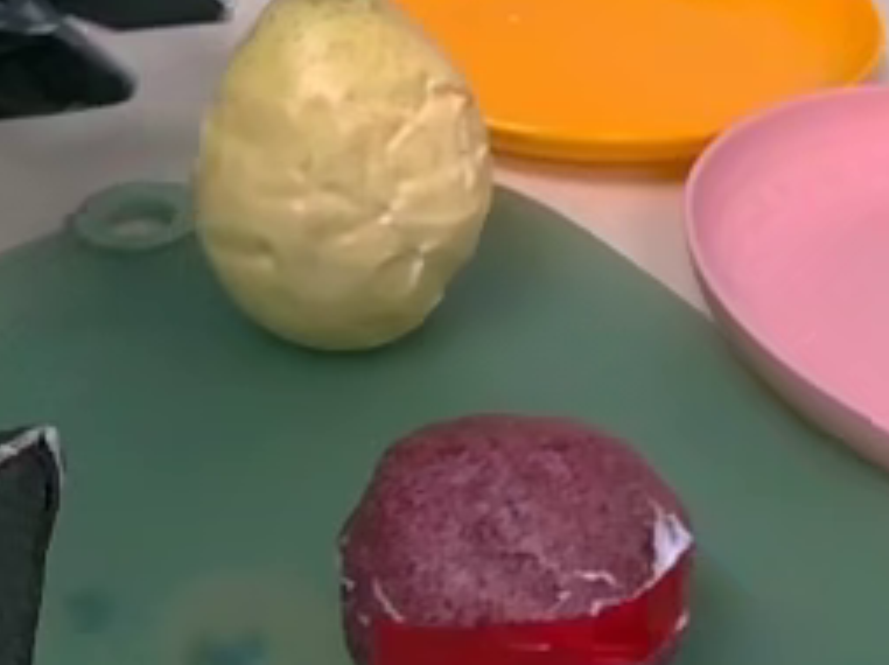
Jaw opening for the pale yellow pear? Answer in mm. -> 66
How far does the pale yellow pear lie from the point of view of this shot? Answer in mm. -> 299
